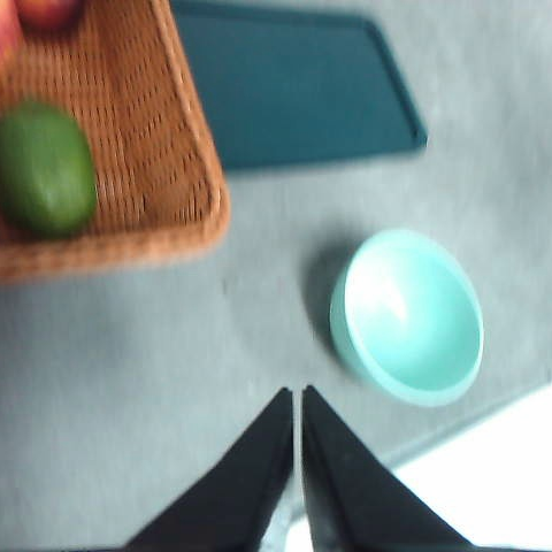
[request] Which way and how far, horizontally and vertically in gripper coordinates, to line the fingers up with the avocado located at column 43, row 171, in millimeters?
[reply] It's 129mm left and 28mm up.
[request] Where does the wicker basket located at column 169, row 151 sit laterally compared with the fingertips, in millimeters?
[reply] About 82mm left, I think.
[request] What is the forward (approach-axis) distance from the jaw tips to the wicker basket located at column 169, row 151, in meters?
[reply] It's 0.231m.
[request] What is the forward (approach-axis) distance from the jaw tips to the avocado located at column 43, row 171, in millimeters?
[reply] Close to 161mm.
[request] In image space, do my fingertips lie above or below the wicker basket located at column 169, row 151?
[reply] The fingertips appear below the wicker basket located at column 169, row 151 in the shot.
